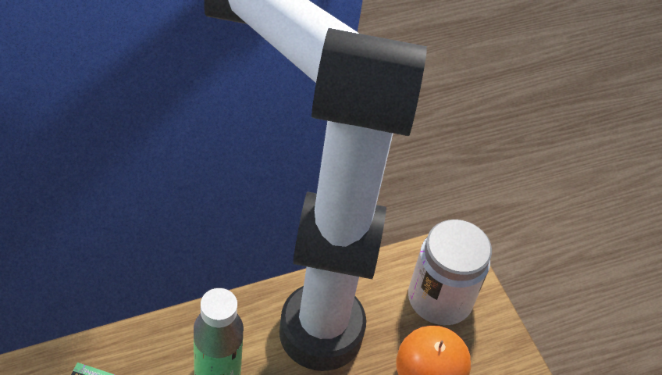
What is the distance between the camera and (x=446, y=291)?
91.4cm

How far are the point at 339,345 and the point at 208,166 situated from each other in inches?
19.88

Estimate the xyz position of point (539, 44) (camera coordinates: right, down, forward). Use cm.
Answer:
(45.2, -31.1, 211.6)

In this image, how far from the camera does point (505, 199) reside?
1.845 m

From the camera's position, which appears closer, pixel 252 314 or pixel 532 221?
pixel 252 314

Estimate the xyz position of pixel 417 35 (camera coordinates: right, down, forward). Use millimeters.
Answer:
(185, -326, 2094)

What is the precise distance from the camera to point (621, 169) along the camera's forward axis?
6.299ft

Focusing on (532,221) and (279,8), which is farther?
(532,221)

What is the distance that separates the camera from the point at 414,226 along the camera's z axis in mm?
1785

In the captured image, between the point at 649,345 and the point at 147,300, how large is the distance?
33.74 inches

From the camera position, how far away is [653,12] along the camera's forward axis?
2219 mm

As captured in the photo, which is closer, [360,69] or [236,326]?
[360,69]

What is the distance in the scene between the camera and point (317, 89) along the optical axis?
0.633 meters

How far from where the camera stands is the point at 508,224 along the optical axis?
5.938 ft

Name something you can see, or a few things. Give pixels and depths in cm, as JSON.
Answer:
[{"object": "jar", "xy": [450, 272], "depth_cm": 89.3}]

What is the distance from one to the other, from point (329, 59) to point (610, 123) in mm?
1479

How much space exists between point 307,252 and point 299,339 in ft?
0.475

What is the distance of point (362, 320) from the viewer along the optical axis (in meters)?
0.922
